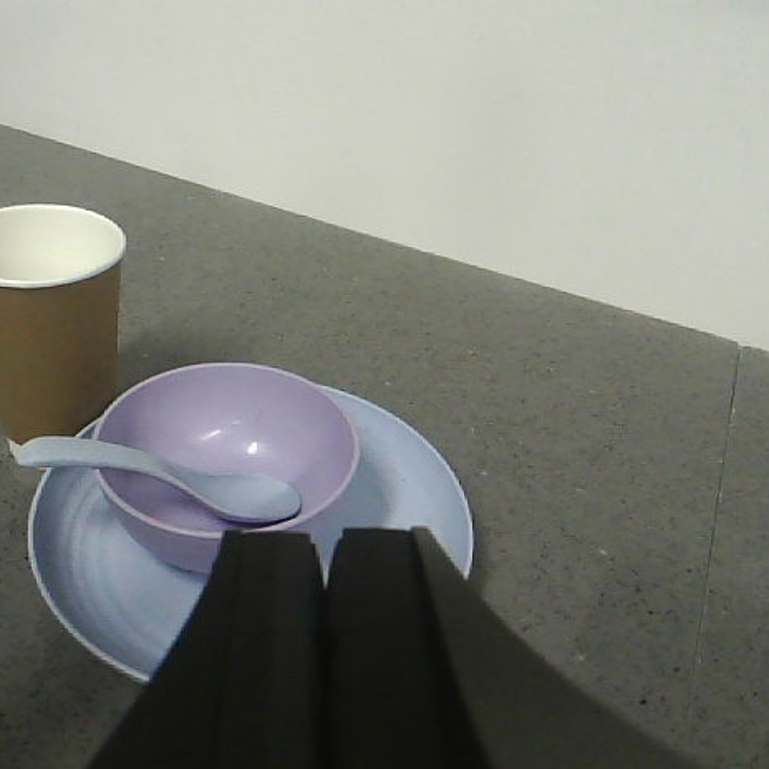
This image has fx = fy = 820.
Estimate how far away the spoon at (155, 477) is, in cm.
42.6
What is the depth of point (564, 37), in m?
0.617
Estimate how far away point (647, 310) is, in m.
0.688
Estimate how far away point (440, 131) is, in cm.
69.4
